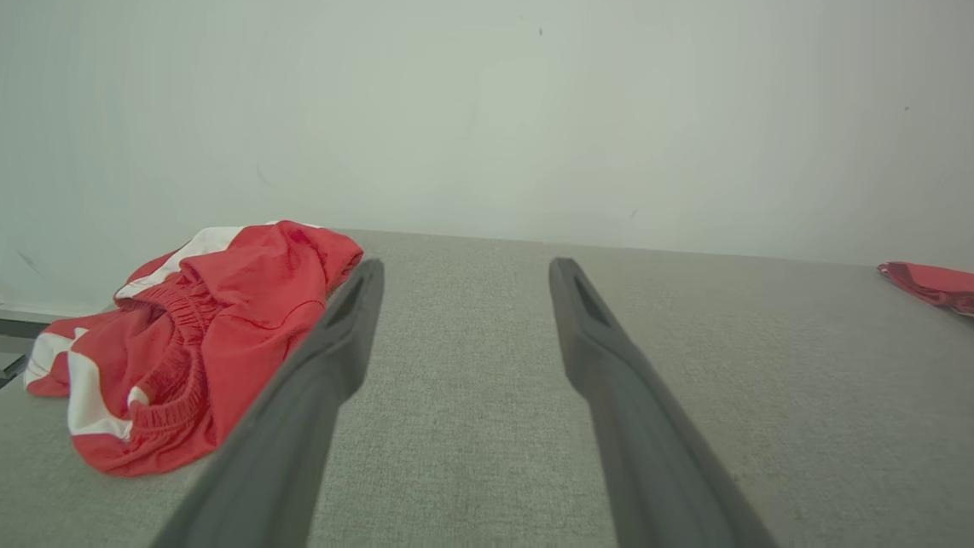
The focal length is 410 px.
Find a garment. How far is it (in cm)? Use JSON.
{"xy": [159, 367], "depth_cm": 24.4}
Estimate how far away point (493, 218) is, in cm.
65.9
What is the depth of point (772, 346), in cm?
32.6
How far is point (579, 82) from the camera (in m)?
0.58
